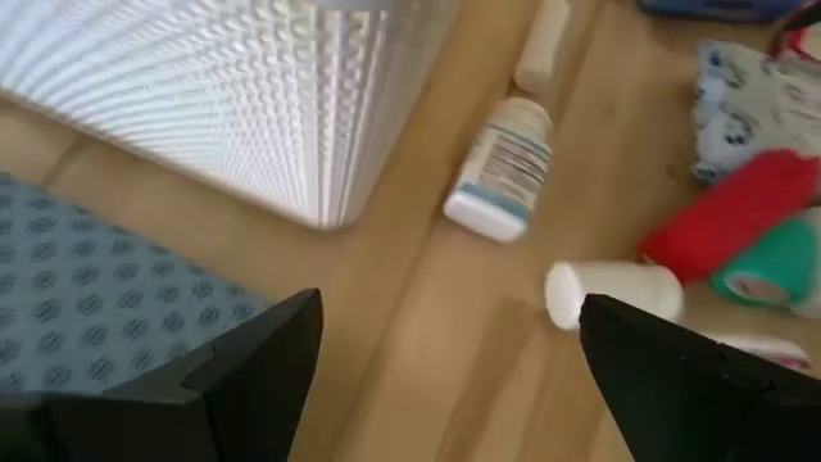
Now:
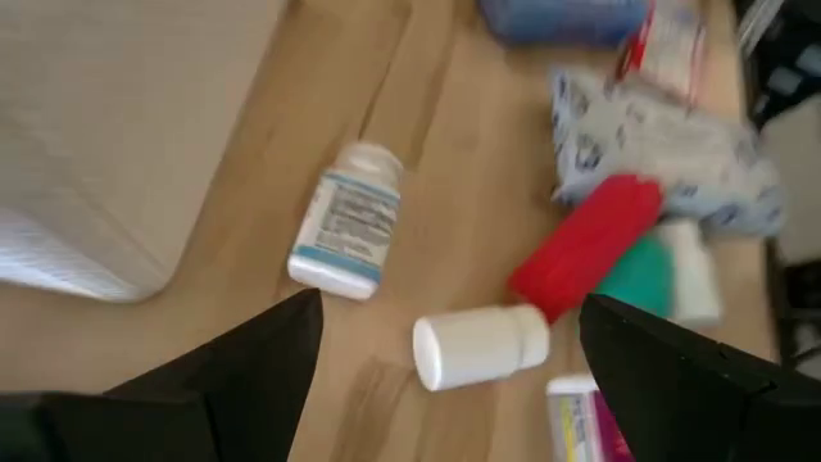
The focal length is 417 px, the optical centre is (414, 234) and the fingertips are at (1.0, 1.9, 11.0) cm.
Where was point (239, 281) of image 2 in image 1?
[400, 213]
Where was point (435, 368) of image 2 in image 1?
[571, 308]
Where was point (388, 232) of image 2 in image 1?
[539, 181]
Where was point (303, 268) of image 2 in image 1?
[464, 204]
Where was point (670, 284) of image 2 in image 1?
[814, 267]
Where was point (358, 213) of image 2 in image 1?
[515, 161]
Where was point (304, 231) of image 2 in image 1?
[467, 171]
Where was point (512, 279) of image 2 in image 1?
[648, 239]
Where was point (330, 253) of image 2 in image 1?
[490, 193]
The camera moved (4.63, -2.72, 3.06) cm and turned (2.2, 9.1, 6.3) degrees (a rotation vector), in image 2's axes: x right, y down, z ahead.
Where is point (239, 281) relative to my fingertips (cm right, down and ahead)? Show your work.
Match in image 1: (400, 213)
Lens distortion: small
Corrected for the turn = (400, 213) rotated by (-2.2, -9.1, -6.3) degrees = (332, 234)
Shift in x = 332 − 239 = 93 px
Pixels from centre = 332 − 414 = -82 px
Depth = (focal length × move right − pixels from centre × move ahead) / shift = (417 × 4.63 − (-82) × 3.06) / 93 = (1930.71 − (-250.92)) / 93 = 2181.63 / 93 = 23.5 cm
Right of the camera = (x − centre x) × depth / focal length = (239 − 414) × 23.5 / 417 = -9.9 cm
Down from the camera = (y − centre y) × depth / focal length = (281 − 234) × 23.5 / 417 = 2.6 cm
From the fingertips = (right, down, depth) − fingertips = (-9.9, 2.6, 23.5) − (1.0, 1.9, 11.0) = (-10.9, 0.7, 12.5) cm
Between the fingers? no
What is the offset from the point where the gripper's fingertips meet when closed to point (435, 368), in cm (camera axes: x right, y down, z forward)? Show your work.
Match in image 1: (571, 308)
Lens distortion: small
Corrected for the turn = (571, 308) rotated by (-2.2, -9.1, -6.3) degrees = (508, 307)
Shift in x = 508 − 435 = 73 px
Pixels from centre = 508 − 414 = 94 px
Depth = (focal length × move right − pixels from centre × move ahead) / shift = (417 × 4.63 − 94 × 3.06) / 73 = (1930.71 − 287.64) / 73 = 1643.07 / 73 = 22.5 cm
Right of the camera = (x − centre x) × depth / focal length = (435 − 414) × 22.5 / 417 = 1.1 cm
Down from the camera = (y − centre y) × depth / focal length = (368 − 234) × 22.5 / 417 = 7.2 cm
From the fingertips = (right, down, depth) − fingertips = (1.1, 7.2, 22.5) − (1.0, 1.9, 11.0) = (0.1, 5.3, 11.5) cm
Between the fingers? no
